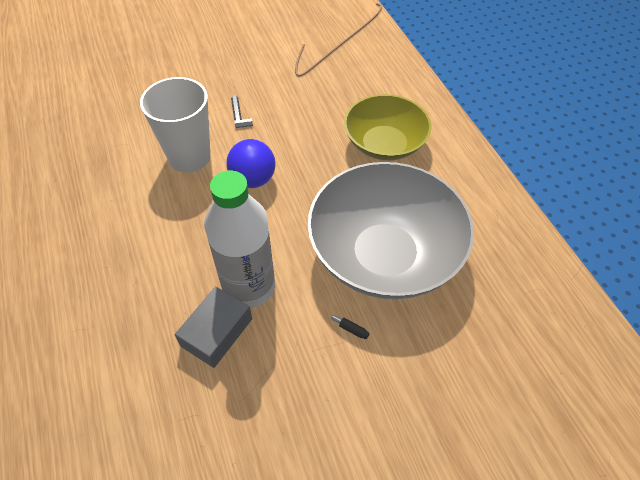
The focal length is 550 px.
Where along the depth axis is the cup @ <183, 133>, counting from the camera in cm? 60.9
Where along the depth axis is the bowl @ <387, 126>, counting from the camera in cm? 71.3
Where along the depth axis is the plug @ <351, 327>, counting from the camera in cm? 54.4
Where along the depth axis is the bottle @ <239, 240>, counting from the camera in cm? 47.2
